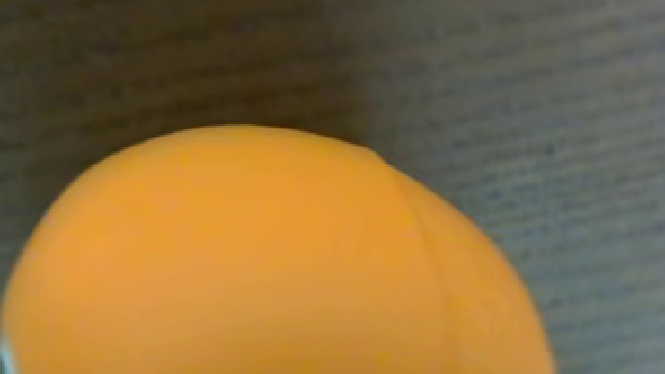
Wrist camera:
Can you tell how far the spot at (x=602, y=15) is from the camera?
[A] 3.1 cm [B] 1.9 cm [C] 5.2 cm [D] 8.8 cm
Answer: D
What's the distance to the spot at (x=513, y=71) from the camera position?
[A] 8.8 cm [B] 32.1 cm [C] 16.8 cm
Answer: A
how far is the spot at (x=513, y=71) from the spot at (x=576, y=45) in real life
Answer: 1.0 cm
